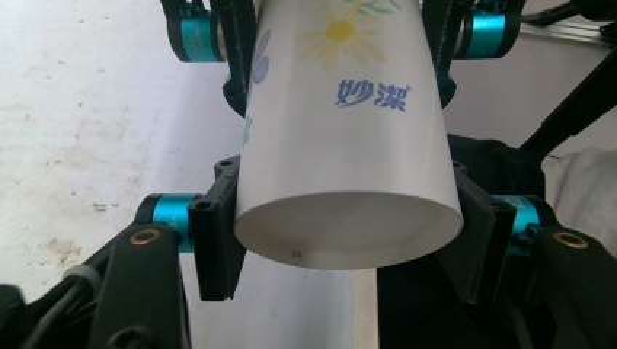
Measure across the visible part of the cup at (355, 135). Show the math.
Actual size: about 4.7 cm
Edges: (245, 135), (446, 135)
Size in pixels = 446 - 245 = 201 px
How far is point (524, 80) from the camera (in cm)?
100.9
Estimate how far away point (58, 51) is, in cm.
24.8
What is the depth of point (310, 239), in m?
0.09
